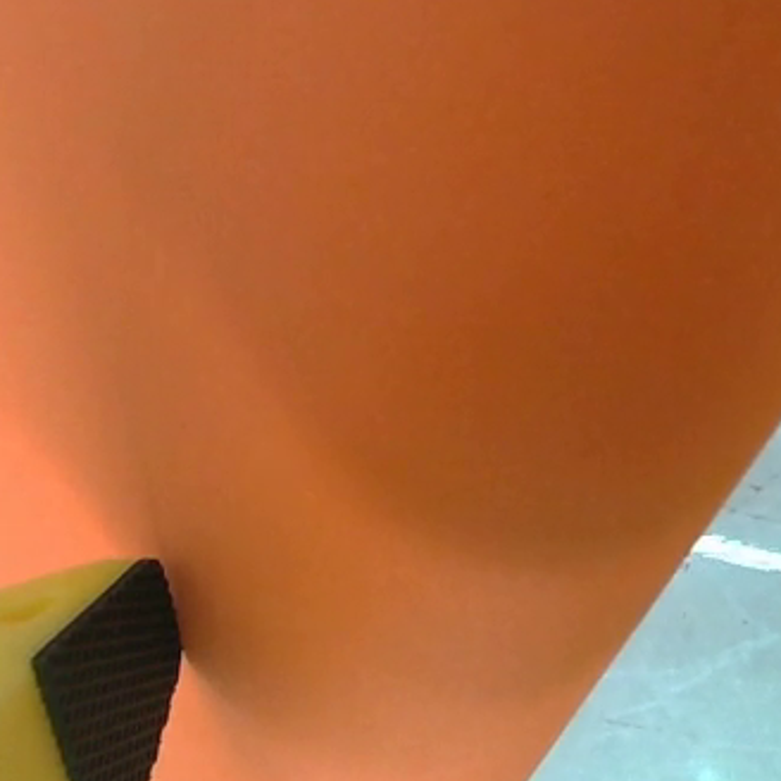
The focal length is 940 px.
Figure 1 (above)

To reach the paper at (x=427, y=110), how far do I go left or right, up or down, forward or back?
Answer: left: 0.8 cm; up: 5.0 cm; forward: 0.3 cm
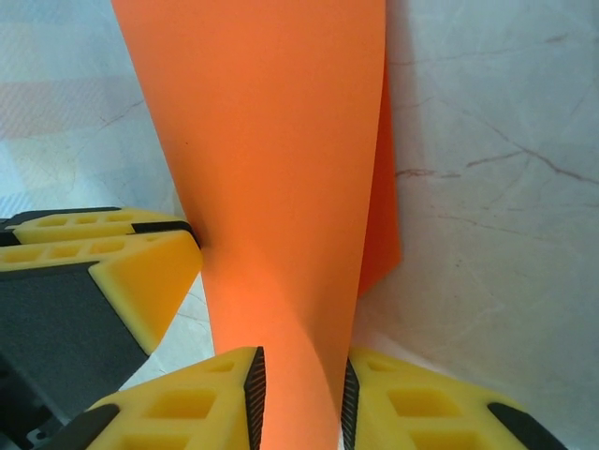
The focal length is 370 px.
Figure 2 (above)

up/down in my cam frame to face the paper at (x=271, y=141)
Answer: up
